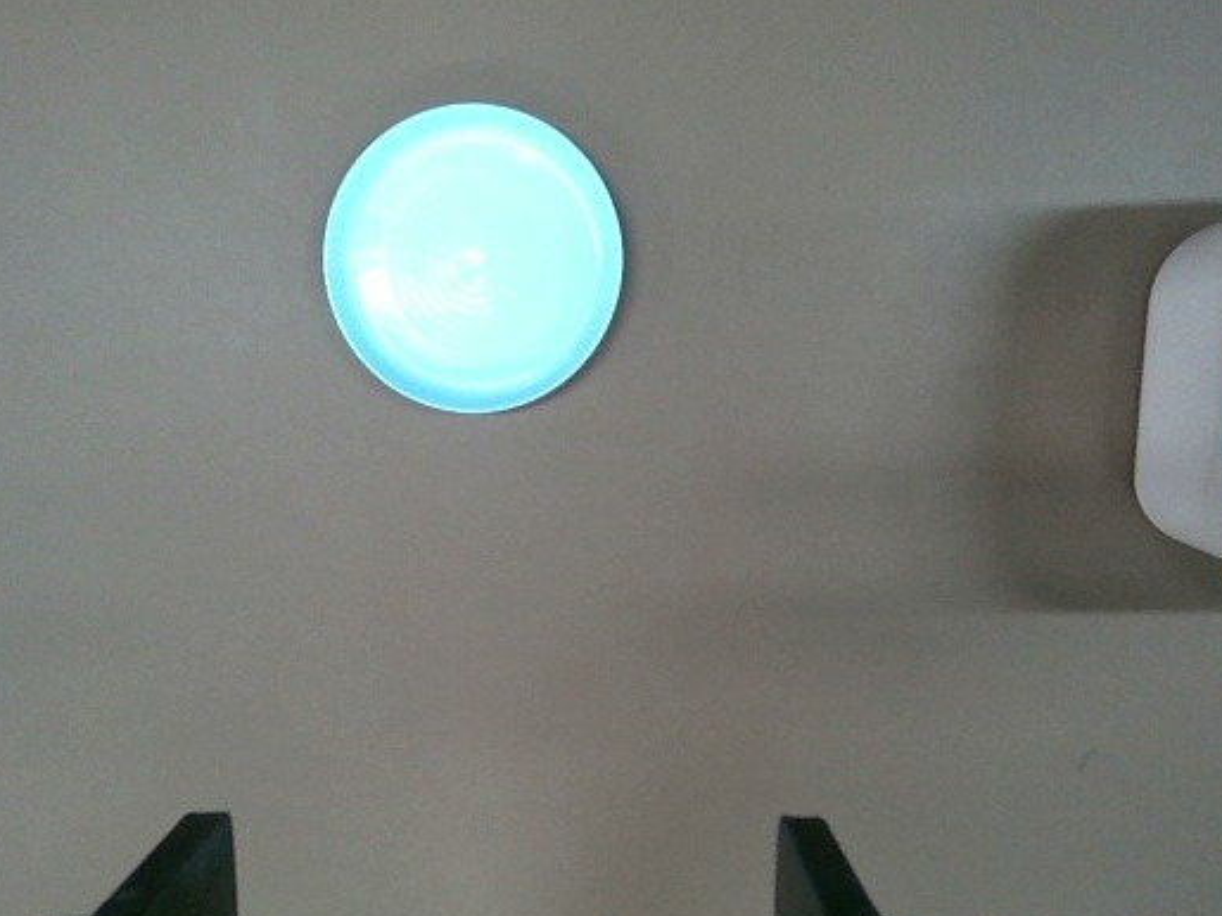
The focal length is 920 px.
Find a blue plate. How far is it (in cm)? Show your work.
Position in the image: (473, 259)
Edge pixels: (474, 103), (474, 411)
Size in pixels = 411 − 103 = 308 px
Real size ≈ 18.6 cm
Distance = focal length × real size ÷ size in pixels = 920 × 18.6 ÷ 308 = 55.6 cm
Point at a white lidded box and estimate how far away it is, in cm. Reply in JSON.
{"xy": [1220, 416], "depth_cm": 48.0}
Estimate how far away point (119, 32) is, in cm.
56.5
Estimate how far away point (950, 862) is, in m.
0.64
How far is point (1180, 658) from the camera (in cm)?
60.7
